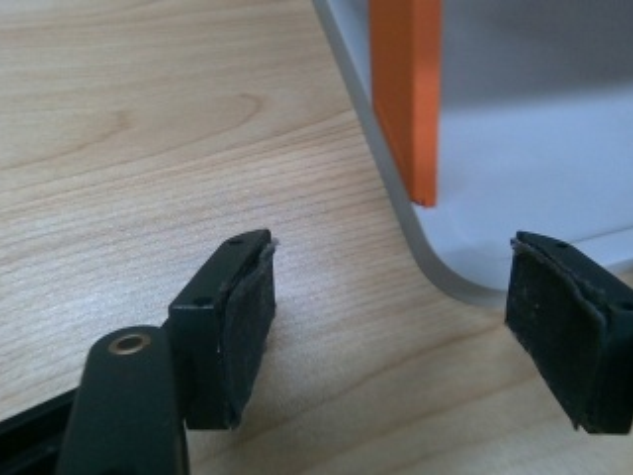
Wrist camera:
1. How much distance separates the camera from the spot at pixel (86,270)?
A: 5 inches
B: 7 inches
A
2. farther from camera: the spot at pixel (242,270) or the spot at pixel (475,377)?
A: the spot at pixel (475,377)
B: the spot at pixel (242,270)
A
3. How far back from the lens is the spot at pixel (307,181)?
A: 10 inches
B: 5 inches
B
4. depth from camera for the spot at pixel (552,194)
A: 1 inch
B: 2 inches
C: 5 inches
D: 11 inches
C
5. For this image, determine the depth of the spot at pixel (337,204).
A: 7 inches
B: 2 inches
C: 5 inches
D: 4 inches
C
